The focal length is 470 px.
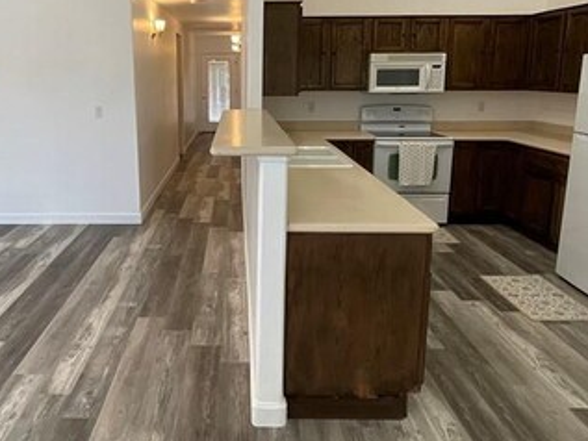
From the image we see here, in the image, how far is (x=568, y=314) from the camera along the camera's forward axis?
352cm

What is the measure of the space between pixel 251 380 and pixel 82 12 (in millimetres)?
3641

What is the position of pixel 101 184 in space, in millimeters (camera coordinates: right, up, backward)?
(-1996, 381, -4538)

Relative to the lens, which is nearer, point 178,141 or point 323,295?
point 323,295

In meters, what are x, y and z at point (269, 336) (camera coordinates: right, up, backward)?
(-0.13, -0.49, -2.17)

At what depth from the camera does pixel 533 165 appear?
4.74 meters

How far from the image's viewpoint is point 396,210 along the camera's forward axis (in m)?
2.29

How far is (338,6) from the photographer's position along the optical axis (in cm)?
487

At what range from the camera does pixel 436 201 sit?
5083mm

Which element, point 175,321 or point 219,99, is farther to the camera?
point 219,99

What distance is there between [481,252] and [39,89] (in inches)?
172

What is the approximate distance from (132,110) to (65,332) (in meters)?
2.36

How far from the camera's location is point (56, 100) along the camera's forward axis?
4229 mm

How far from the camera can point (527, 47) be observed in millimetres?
5092

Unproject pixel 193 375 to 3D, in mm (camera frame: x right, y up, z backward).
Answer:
(-556, -790, -2560)

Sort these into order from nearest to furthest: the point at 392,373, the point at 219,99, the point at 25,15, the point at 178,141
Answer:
the point at 392,373, the point at 25,15, the point at 178,141, the point at 219,99

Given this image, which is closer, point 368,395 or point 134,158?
point 368,395

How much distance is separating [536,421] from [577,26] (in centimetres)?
358

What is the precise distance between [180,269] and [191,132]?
701cm

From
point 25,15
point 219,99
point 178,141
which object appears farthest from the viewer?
point 219,99

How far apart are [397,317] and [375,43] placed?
350 cm

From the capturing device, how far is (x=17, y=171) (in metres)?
4.38

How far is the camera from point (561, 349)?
3100mm
